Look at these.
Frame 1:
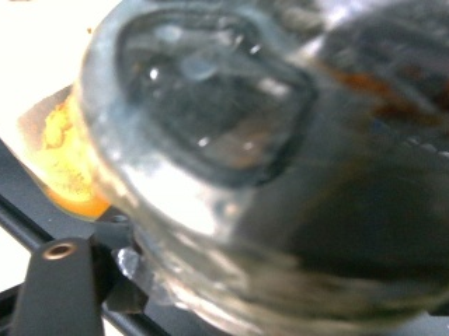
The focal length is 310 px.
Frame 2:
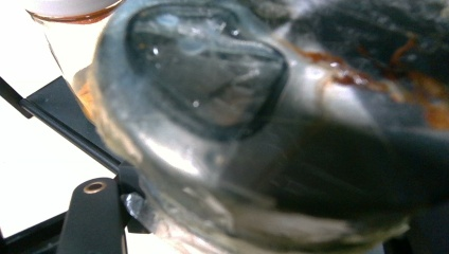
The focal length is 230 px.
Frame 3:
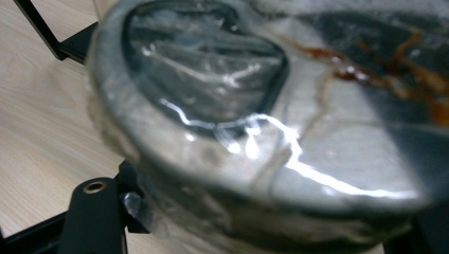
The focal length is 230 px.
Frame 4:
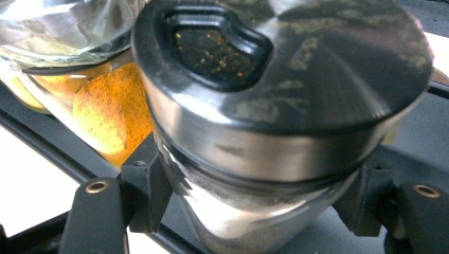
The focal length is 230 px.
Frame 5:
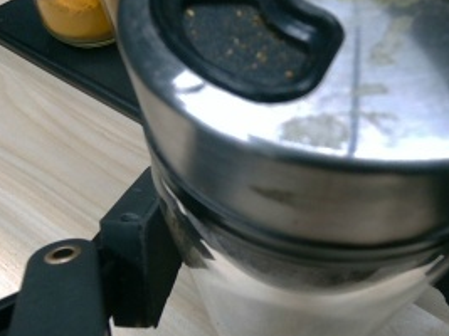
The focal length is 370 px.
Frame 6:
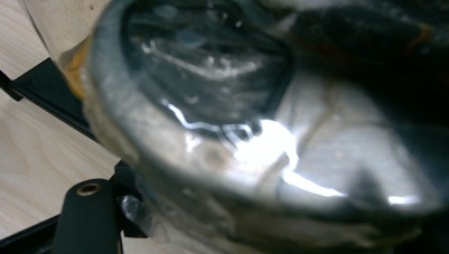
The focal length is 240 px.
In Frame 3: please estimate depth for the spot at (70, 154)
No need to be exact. Somewhere near 0.19m.
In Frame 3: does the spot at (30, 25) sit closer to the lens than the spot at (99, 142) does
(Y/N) N
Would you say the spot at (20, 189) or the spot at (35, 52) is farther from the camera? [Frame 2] The farther one is the spot at (35, 52).
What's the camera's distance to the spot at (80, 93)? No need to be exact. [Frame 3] Around 0.24m.
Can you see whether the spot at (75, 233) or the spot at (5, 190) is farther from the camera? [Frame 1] The spot at (5, 190).
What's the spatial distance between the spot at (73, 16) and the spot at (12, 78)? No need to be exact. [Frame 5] That's roughly 0.07m.
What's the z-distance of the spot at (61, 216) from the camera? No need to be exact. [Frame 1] Maybe 0.15m.
